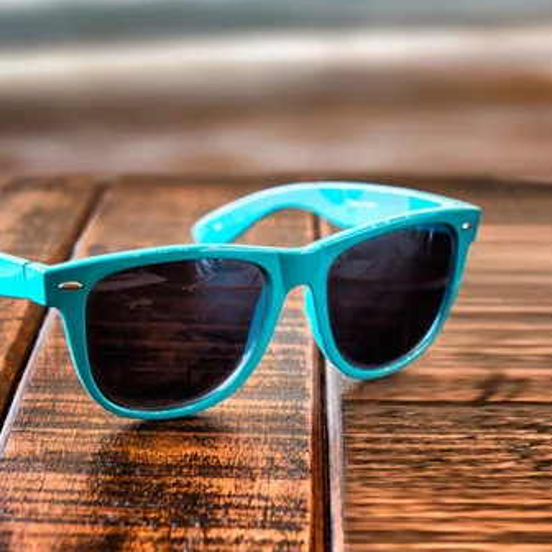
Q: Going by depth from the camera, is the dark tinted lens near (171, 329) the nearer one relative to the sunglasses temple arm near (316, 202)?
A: Yes.
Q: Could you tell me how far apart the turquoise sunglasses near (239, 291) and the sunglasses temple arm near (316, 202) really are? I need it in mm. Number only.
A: 92
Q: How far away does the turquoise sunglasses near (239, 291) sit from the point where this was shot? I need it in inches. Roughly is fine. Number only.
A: 14
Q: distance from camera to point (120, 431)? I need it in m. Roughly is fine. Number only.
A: 0.33
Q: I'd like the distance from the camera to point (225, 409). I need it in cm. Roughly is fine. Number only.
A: 34
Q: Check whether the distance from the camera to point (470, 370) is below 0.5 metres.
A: Yes.
